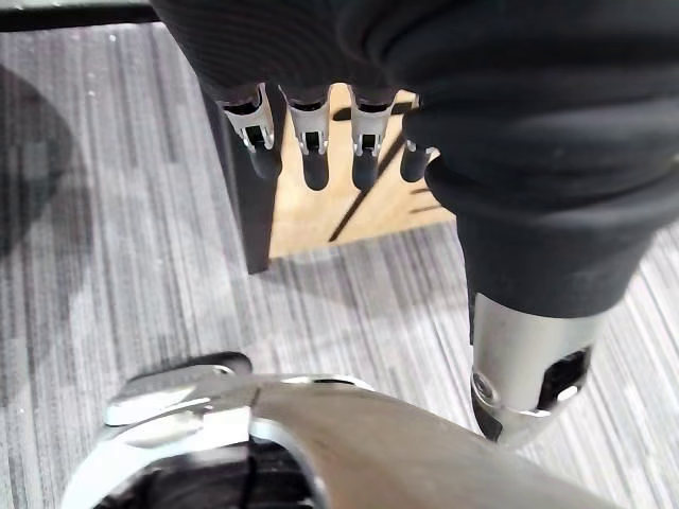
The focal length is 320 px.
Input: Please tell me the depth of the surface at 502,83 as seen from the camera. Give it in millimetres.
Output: It's roughly 50 millimeters from the lens.
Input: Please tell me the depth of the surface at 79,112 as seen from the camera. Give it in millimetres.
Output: It's roughly 643 millimeters from the lens.
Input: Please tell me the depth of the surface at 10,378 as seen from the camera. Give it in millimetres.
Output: It's roughly 504 millimeters from the lens.
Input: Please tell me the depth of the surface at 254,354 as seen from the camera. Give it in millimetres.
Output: It's roughly 590 millimeters from the lens.
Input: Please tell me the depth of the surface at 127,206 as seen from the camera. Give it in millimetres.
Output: It's roughly 613 millimeters from the lens.
